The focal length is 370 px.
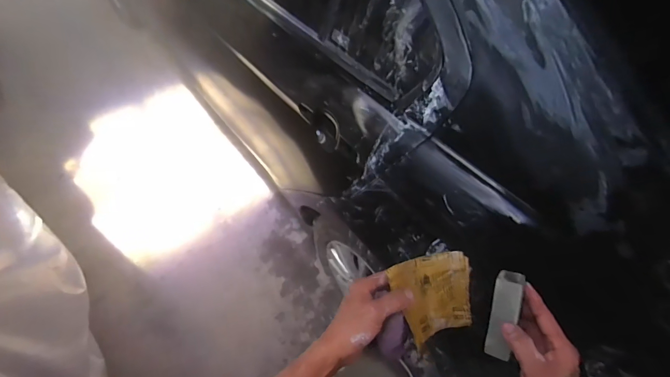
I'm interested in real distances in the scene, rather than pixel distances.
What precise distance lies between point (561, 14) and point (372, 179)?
454mm

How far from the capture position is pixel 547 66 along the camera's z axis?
0.586 metres

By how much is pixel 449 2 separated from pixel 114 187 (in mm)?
1749

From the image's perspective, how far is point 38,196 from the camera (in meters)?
1.712

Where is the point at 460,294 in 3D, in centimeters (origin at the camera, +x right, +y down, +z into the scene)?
(18.7, 15.8, 55.9)

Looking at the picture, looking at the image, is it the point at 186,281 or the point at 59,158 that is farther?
the point at 59,158

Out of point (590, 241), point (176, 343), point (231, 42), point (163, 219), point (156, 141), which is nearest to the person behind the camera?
point (590, 241)

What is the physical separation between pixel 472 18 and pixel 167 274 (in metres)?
1.488

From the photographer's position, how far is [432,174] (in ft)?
2.427

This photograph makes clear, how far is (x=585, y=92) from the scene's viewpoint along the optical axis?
0.570m

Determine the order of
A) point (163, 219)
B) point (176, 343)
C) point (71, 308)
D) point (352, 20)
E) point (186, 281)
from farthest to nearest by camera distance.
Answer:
point (163, 219) > point (186, 281) > point (176, 343) > point (71, 308) > point (352, 20)

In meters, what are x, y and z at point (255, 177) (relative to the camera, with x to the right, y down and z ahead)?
(-0.407, -0.057, 1.900)

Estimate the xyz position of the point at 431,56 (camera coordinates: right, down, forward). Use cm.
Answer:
(17.7, -24.4, 68.9)

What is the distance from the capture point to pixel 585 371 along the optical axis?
2.146 ft

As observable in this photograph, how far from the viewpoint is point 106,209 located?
174.6 centimetres

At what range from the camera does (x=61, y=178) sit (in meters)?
1.793

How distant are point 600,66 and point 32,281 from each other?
1130 mm

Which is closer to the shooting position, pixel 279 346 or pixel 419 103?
pixel 419 103

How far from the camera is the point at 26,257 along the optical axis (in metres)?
0.961

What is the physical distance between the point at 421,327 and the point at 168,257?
1.384 metres

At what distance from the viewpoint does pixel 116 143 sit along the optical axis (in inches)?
76.90

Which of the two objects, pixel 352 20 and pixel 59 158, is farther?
pixel 59 158

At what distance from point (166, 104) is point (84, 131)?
1.456ft
